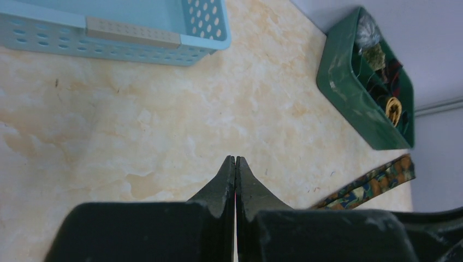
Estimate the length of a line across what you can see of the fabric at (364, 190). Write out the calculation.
Physical span ~ 5.1 cm
Endpoints: (358, 178), (368, 199)
Span in the image = sqrt((368 - 358)**2 + (199 - 178)**2) = 23 px
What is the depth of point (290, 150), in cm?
41.8
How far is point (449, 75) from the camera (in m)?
0.671
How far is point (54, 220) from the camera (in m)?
0.209
